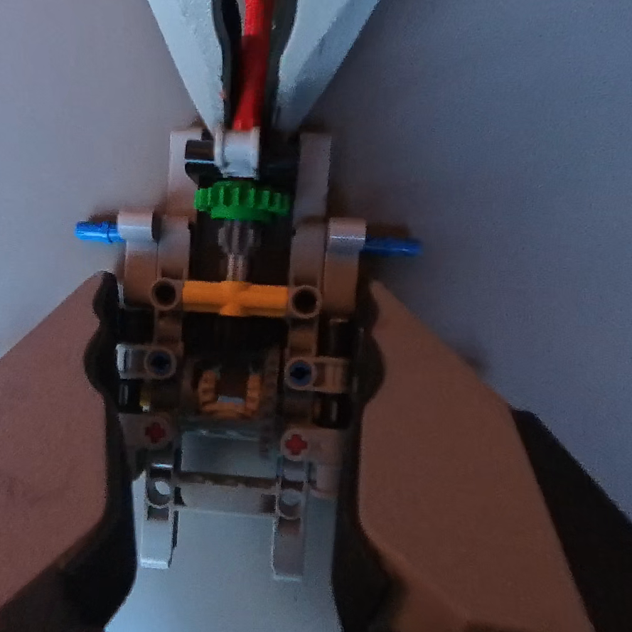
Seen from the camera, the spot at (x=562, y=618) lies at a depth of 66 mm.
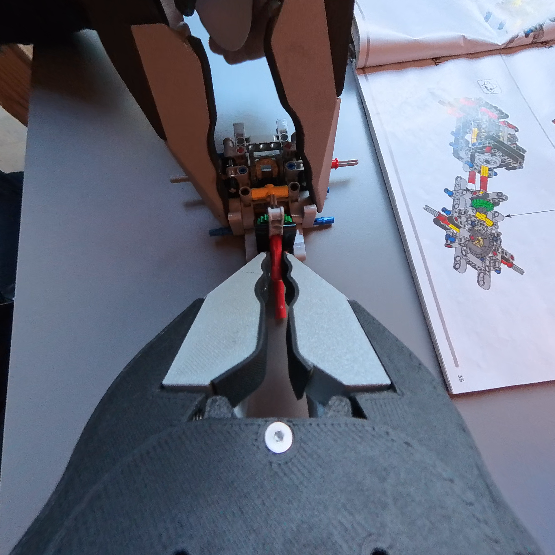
Seen from the camera, the grey connector seen at (x=276, y=223) lies at a depth of 132 mm.
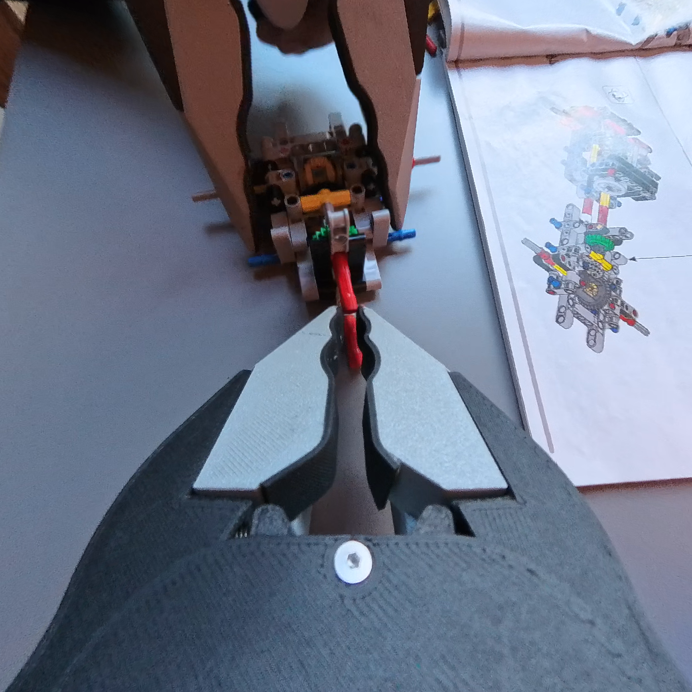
Seen from the camera, the red axle seen at (x=343, y=277) lies at a depth of 142 mm.
